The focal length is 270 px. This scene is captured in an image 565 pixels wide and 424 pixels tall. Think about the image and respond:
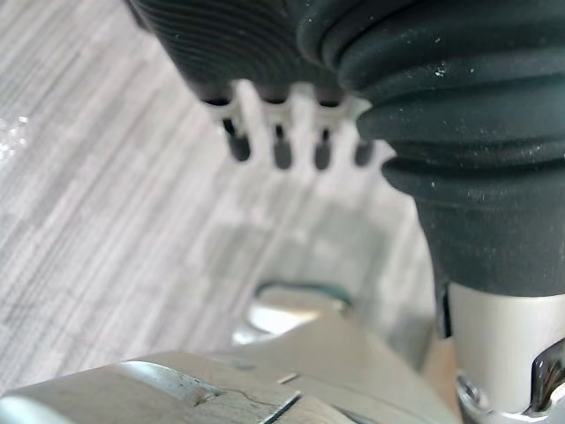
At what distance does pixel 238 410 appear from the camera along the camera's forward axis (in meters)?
0.079

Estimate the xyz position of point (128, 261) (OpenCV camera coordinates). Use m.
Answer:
(-0.296, 0.074, 0.489)

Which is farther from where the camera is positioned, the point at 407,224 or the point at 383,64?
the point at 407,224

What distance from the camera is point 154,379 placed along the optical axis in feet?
0.260

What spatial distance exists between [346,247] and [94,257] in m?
0.470

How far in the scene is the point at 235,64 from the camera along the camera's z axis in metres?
0.092

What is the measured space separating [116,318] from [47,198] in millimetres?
258

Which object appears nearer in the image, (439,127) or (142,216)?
(439,127)

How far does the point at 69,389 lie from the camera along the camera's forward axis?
0.069 metres

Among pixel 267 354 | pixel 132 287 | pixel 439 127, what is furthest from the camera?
pixel 132 287

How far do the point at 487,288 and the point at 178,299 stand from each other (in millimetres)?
503

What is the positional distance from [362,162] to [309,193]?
1.269 ft

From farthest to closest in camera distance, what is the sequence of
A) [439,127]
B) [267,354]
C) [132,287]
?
[132,287] → [267,354] → [439,127]

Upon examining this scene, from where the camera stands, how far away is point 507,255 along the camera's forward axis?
2.59 inches

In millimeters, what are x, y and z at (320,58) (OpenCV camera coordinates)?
(8, -45, 73)

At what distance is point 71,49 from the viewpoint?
53.9 centimetres

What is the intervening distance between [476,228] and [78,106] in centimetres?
68.6

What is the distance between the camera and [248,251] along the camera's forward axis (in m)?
0.511

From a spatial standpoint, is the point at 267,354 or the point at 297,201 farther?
the point at 297,201

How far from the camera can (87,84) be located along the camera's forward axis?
530 millimetres

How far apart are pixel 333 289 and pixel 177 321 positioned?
0.293m

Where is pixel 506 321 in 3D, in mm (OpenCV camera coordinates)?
(60, 28, 75)

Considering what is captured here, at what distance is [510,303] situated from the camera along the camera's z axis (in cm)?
7.2
